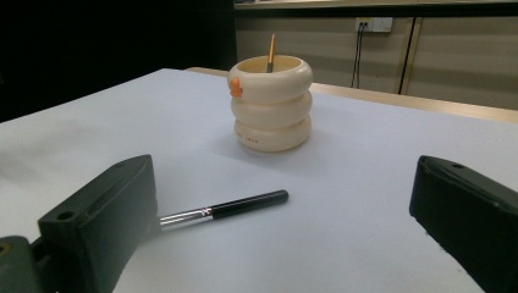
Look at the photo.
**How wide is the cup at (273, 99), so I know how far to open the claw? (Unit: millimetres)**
I'd estimate 96 millimetres.

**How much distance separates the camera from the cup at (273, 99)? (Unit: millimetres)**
Its depth is about 290 millimetres.

